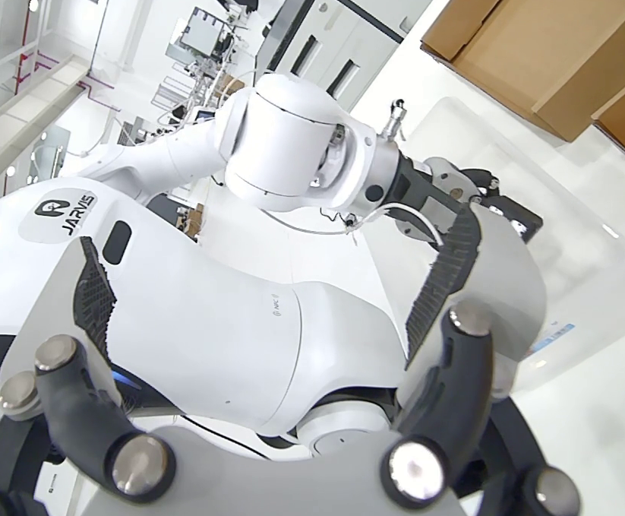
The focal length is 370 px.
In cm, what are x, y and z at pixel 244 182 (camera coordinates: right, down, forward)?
(-6.1, -6.2, 29.9)

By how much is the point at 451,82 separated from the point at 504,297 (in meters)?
0.62

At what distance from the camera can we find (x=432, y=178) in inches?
12.40

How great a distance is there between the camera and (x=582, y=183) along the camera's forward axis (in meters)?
0.37

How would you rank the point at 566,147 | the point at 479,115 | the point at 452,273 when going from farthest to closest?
the point at 479,115
the point at 566,147
the point at 452,273

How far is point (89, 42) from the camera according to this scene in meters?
5.65

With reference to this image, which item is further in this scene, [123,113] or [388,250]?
[123,113]

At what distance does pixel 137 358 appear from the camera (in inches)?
15.17

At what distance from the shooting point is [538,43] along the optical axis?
46.2 centimetres

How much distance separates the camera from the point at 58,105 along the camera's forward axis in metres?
5.27

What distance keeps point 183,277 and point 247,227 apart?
303.0cm

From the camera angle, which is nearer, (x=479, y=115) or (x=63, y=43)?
(x=479, y=115)

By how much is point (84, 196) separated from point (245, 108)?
0.25m

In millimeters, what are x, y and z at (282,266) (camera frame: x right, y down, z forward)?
(-247, 59, 2533)

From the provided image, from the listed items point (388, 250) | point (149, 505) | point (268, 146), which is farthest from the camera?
point (388, 250)

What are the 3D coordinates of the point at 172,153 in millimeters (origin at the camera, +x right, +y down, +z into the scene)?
(-201, -145, 484)

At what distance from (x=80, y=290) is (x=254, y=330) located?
0.39 meters

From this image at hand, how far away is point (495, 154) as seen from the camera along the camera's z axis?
0.48m

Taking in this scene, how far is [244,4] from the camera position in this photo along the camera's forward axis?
6.355ft

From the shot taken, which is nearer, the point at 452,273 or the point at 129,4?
the point at 452,273

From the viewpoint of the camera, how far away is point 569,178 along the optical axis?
38.7 centimetres

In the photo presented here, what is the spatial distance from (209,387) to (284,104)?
0.33 m

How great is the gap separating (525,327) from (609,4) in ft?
1.72
